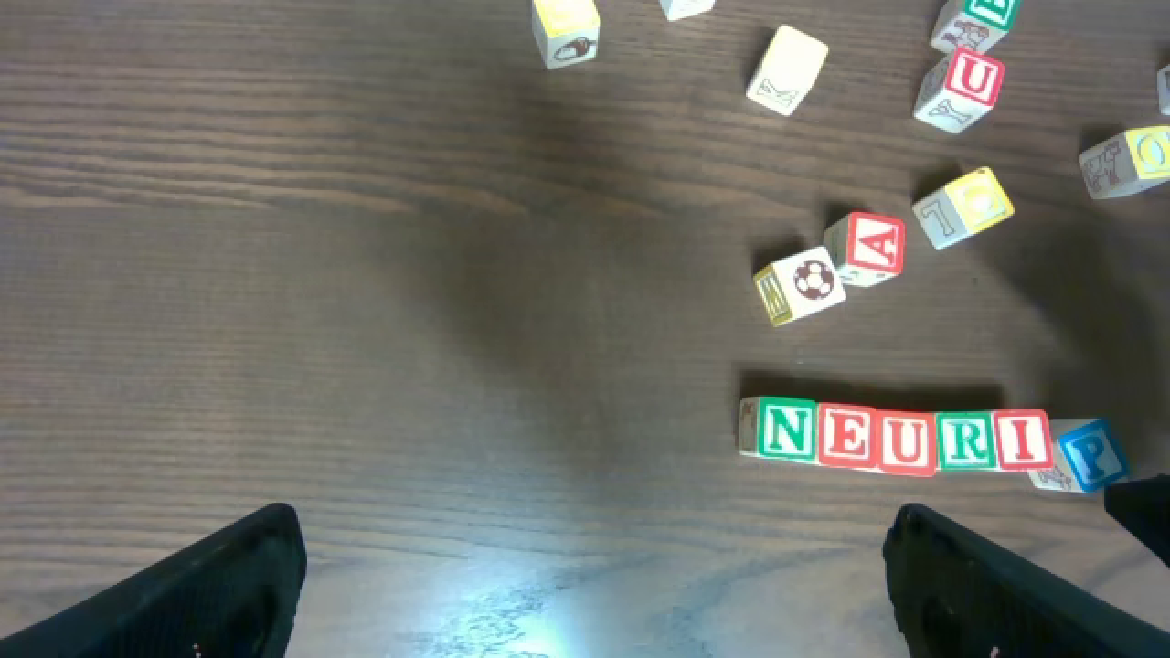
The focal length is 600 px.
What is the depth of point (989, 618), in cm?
6.8
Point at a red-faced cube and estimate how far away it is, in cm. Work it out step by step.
Location: (847, 450)
Edge pixels: (847, 406), (847, 466)
Apparent span = 466 - 406 = 60 px
Actual span ≈ 2.9 cm
Depth = focal length * actual span / apparent span = 600 * 2.9 / 60 = 29.0 cm
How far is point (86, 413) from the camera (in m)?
0.29
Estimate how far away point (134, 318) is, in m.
0.30
